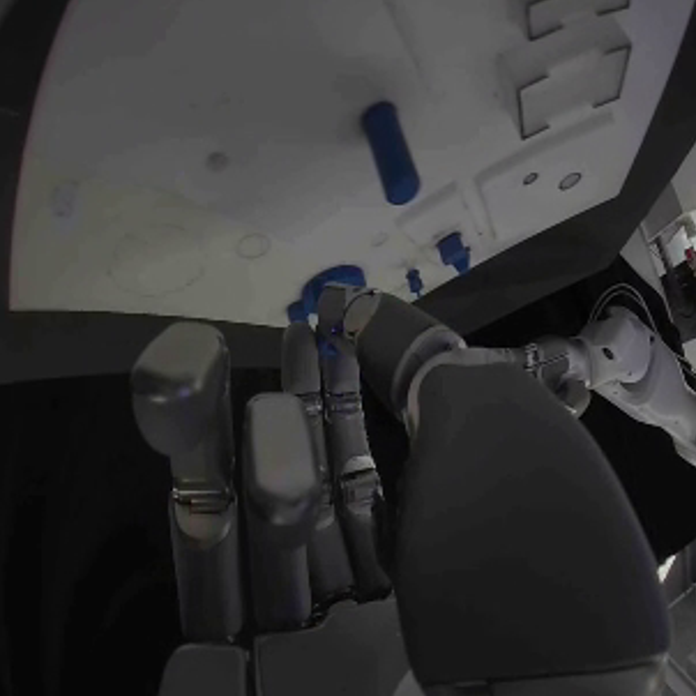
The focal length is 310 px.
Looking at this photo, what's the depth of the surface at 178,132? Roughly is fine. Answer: 4 in
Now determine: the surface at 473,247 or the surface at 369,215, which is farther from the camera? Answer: the surface at 473,247
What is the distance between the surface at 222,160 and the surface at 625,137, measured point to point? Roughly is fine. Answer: 11 in
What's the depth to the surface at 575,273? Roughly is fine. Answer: 20 in
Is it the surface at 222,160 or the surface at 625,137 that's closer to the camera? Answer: the surface at 222,160
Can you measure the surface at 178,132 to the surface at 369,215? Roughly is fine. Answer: 5 in
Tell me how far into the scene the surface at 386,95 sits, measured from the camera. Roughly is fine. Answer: 5 in
